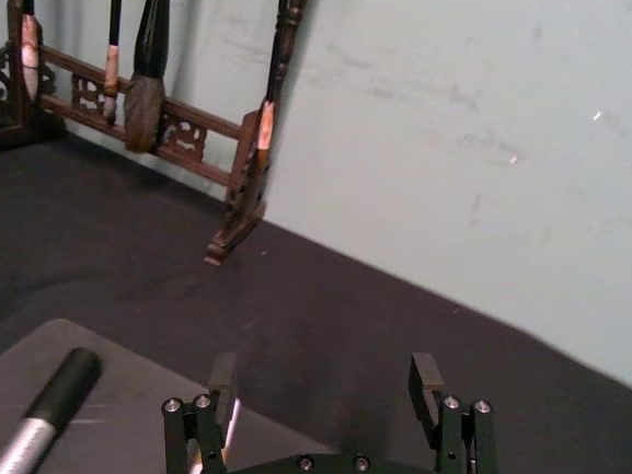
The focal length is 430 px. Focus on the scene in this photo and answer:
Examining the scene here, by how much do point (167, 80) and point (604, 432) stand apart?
48.0 centimetres

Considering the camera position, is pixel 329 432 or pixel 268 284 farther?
pixel 268 284

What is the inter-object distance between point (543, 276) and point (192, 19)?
389 mm

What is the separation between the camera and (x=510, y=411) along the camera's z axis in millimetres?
323

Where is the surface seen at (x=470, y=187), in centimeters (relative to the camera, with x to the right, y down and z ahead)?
(13.1, -4.2, 37.0)

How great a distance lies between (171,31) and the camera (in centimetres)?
39.2

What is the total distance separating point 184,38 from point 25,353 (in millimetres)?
294

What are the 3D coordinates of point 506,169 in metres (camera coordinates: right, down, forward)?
(0.155, -0.056, 0.354)

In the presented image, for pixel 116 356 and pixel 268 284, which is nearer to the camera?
pixel 116 356

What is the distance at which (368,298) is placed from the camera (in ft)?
1.268

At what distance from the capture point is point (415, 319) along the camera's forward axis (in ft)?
1.246

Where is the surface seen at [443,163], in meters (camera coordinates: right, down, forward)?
(0.108, -0.063, 0.368)

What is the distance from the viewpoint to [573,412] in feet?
1.123

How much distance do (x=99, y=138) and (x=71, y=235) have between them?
17.3 cm

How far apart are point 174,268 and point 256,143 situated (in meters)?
0.121

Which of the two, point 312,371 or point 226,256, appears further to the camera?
point 226,256

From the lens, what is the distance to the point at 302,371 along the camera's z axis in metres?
0.299

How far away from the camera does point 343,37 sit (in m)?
0.349

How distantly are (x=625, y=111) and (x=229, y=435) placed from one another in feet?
1.139

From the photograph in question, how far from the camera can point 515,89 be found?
328 millimetres

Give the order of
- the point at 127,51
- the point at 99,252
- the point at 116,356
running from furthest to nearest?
1. the point at 127,51
2. the point at 99,252
3. the point at 116,356

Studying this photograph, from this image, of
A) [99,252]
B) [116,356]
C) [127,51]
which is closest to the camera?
[116,356]

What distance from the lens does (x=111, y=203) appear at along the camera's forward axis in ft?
1.291
